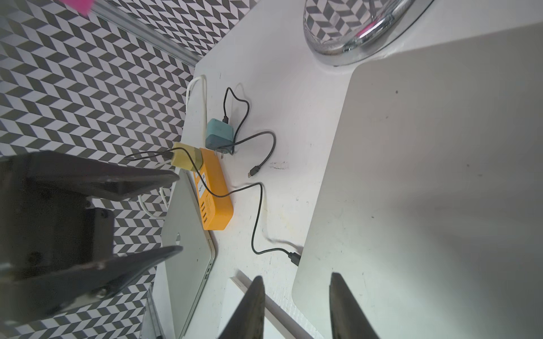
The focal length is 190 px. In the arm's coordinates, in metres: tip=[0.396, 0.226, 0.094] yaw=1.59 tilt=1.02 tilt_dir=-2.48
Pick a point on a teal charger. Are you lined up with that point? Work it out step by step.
Teal charger: at (219, 131)
Where the gripper would land, going straight down: (358, 268)
Gap right in the picture: about -0.207 m
Gap up in the picture: about 0.178 m
Picture right, in the arm's axes = (cos(yaw), sin(yaw)) = (cos(1.59), sin(1.59)) = (-0.019, 1.000)
Picture up, in the arm's axes = (-sin(yaw), cos(yaw)) = (-1.000, -0.019)
Move = gap right * picture right + gap up * picture up = -0.207 * (-0.019, 1.000) + 0.178 * (-1.000, -0.019) = (-0.174, -0.210) m
Target = tip + move = (0.396, 0.226) + (-0.174, -0.210) = (0.222, 0.016) m
Distance to move = sqrt((-0.174)^2 + (-0.210)^2) = 0.273 m
Lined up (within 0.02 m)? 0.273 >= 0.02, so no
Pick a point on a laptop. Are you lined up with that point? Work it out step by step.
Laptop: at (187, 266)
Where the gripper would land, going straight down: (358, 268)
Gap right in the picture: about -0.352 m
Gap up in the picture: about -0.035 m
Picture right, in the arm's axes = (cos(yaw), sin(yaw)) = (cos(1.59), sin(1.59)) = (-0.019, 1.000)
Picture up, in the arm's axes = (-sin(yaw), cos(yaw)) = (-1.000, -0.019)
Move = gap right * picture right + gap up * picture up = -0.352 * (-0.019, 1.000) + (-0.035) * (-1.000, -0.019) = (0.042, -0.351) m
Target = tip + move = (0.396, 0.226) + (0.042, -0.351) = (0.438, -0.125) m
Distance to move = sqrt(0.042^2 + (-0.351)^2) = 0.354 m
Lined up (within 0.02 m)? 0.354 >= 0.02, so no
